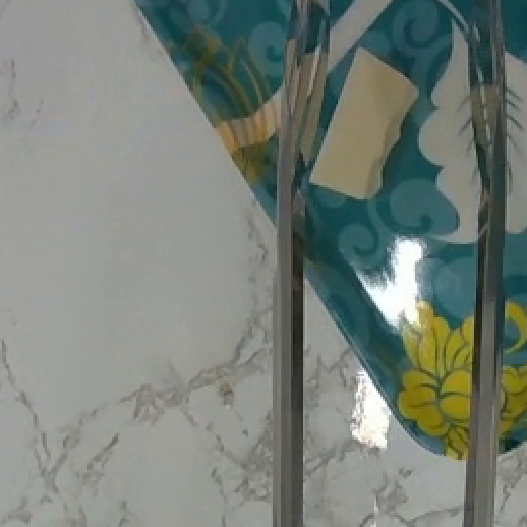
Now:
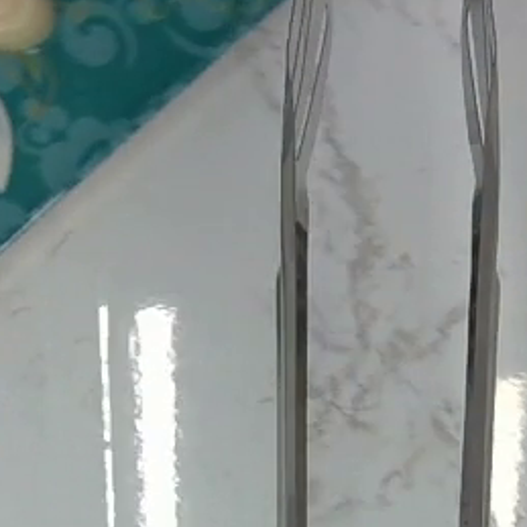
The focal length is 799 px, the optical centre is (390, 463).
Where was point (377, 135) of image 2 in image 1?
out of view
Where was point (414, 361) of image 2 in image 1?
out of view
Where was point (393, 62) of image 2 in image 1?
out of view
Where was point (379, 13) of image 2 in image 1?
out of view
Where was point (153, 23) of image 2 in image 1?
out of view
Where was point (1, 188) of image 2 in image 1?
out of view
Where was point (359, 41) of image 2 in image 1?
out of view
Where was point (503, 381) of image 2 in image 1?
out of view
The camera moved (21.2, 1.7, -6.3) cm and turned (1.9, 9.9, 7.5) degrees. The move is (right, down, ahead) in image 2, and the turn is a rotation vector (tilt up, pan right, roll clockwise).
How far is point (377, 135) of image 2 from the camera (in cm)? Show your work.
In image 1: out of view, so can't triangulate
Depth: about 28.1 cm
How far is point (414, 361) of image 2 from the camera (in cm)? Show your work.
In image 1: out of view, so can't triangulate
Depth: about 29.9 cm
